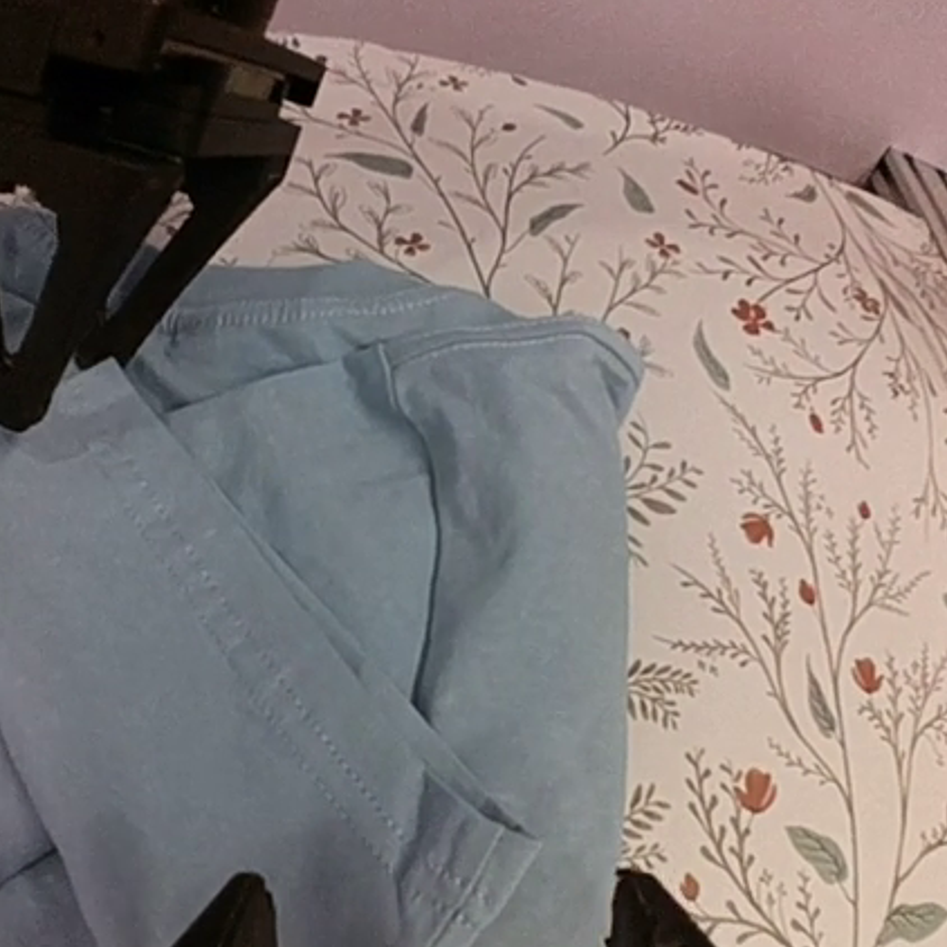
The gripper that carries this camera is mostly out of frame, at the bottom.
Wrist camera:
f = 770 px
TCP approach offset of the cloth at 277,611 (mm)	80
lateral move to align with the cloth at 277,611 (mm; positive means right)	-38
